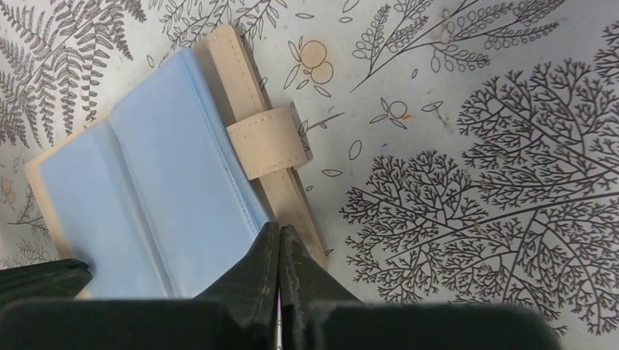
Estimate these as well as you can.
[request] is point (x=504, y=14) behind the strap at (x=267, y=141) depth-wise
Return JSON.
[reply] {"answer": false}
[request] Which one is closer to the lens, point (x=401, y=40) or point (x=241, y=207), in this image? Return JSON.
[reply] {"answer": "point (x=401, y=40)"}
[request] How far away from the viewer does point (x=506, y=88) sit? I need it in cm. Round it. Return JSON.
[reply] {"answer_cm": 12}
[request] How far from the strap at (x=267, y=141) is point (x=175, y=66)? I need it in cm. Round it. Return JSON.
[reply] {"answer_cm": 5}
